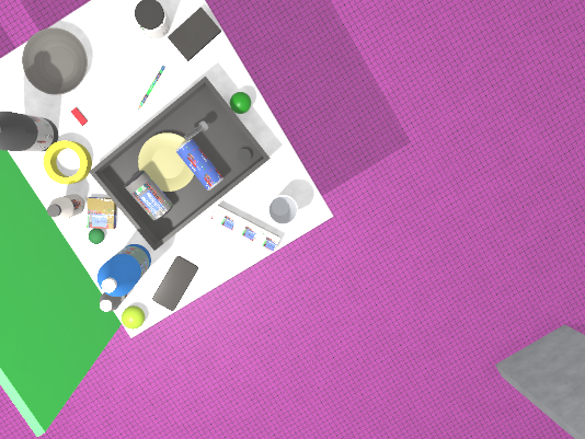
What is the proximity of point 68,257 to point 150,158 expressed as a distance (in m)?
0.569

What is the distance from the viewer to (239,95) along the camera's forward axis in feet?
4.749

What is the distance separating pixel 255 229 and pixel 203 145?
0.862ft

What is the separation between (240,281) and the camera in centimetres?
220.6

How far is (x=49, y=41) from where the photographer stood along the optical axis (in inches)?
56.10

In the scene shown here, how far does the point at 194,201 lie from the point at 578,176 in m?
1.557

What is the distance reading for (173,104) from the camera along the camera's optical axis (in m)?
1.412

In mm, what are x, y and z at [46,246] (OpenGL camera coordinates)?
(-757, -84, -1704)

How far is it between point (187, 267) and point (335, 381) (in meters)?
1.021

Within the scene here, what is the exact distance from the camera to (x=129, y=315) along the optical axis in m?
1.479

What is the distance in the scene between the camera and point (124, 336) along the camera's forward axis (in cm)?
218.9

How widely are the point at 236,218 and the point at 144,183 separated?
25.5 cm

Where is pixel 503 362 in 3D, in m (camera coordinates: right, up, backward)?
(0.822, -0.564, -2.312)

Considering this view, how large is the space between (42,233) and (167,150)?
0.557 m

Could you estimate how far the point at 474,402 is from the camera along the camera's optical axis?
2.346m

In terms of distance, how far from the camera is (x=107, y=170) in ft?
4.870

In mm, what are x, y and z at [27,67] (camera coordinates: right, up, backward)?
(-674, 388, -1412)

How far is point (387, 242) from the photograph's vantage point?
2.240 meters
